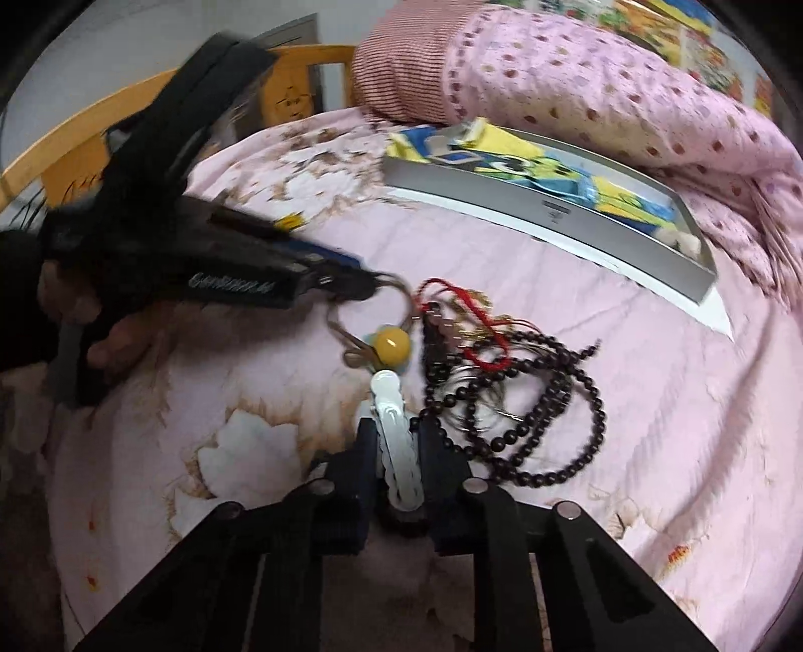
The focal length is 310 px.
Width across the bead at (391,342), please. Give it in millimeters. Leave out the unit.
16

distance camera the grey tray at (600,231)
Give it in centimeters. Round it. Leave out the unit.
20

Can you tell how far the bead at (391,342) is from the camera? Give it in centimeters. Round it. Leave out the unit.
13

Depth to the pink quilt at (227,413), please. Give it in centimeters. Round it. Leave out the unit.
13

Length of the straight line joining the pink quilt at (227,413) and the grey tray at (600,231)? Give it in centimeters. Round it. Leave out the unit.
29

